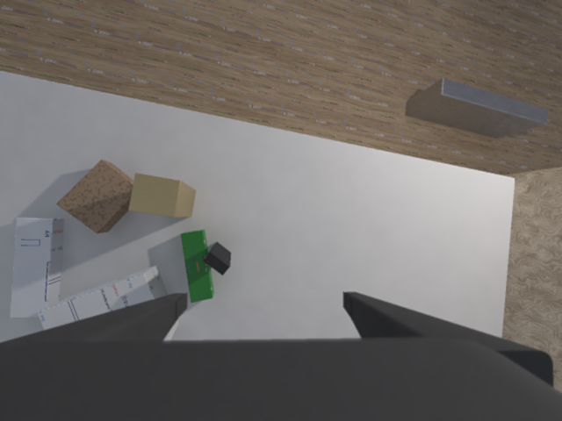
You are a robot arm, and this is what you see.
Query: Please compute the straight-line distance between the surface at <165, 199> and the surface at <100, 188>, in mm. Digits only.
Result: 134
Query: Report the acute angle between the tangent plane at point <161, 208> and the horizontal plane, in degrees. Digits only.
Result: 0
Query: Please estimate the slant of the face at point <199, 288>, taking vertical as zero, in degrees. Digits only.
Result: 90
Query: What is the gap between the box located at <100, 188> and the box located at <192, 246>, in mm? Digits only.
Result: 85
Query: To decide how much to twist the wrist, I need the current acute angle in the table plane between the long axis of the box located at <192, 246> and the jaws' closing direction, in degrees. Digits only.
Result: 82
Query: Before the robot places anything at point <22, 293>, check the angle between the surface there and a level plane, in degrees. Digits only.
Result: 0
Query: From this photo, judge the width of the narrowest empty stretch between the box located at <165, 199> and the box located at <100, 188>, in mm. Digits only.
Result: 23
